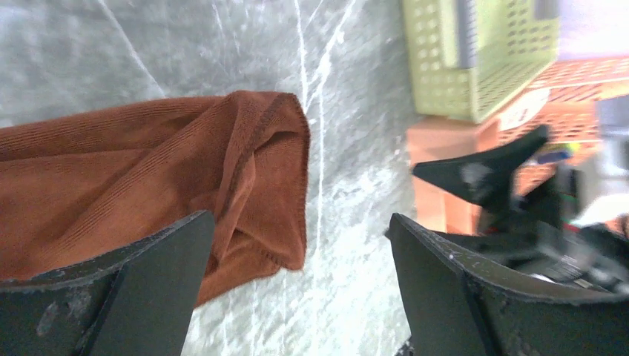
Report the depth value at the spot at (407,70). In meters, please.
0.383 meters.

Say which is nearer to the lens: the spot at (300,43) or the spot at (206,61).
The spot at (206,61).

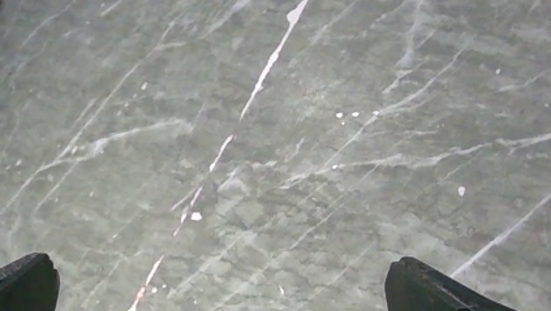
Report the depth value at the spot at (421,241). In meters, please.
0.327 meters.

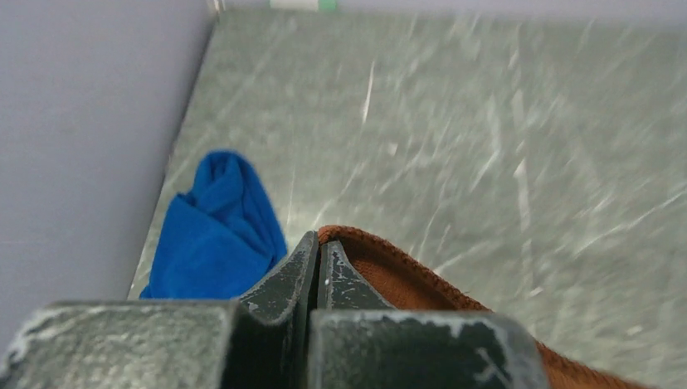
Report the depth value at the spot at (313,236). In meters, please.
0.132 meters.

